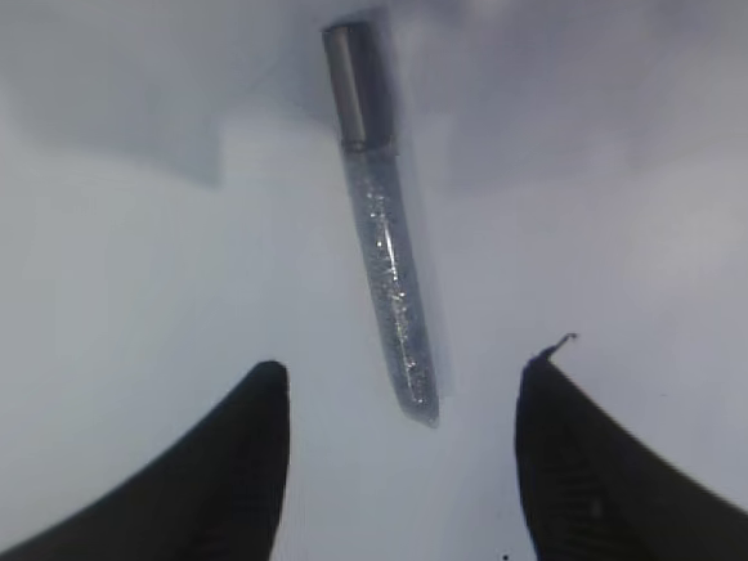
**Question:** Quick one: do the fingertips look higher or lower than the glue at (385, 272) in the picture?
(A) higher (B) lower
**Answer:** B

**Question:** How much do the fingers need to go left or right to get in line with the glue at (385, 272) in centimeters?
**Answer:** left: 0.5 centimetres

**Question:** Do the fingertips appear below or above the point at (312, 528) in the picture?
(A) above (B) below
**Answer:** A

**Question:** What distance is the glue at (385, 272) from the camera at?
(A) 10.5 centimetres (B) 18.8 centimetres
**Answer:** B

